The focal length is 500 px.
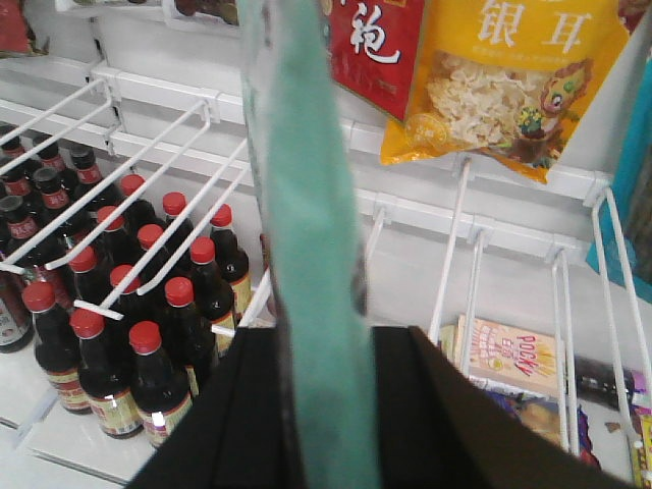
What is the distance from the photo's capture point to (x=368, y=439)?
0.080m

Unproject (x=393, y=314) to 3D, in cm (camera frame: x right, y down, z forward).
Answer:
(11.4, 13.7, 80.8)

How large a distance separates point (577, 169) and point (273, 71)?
0.542 m

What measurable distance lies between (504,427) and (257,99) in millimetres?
61

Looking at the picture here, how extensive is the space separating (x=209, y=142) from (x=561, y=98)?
43.6 cm

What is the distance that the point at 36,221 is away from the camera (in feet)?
2.302

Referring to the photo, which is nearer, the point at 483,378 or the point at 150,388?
the point at 150,388

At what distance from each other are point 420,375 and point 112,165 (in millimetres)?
770

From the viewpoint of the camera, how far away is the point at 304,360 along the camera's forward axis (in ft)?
0.255

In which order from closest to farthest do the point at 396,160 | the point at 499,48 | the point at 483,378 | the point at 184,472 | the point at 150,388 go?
the point at 184,472 → the point at 499,48 → the point at 396,160 → the point at 150,388 → the point at 483,378

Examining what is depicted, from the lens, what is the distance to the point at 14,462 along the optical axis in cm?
64.8

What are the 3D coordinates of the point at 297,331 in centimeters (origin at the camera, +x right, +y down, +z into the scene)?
(-0.4, 1.5, 7.6)

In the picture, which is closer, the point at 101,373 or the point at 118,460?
the point at 101,373

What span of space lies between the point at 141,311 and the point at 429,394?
1.904ft

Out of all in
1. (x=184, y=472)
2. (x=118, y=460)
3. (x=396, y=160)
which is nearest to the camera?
(x=184, y=472)

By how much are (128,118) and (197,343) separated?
0.327m

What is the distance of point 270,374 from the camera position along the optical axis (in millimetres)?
94

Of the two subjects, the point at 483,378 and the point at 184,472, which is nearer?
the point at 184,472

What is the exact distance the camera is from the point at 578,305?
2.238 feet

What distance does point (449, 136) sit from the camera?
47.9cm

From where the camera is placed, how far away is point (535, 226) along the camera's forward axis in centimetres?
61.3

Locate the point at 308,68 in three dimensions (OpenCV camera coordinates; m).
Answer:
(-0.002, -0.023, 0.072)

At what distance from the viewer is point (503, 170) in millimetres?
548
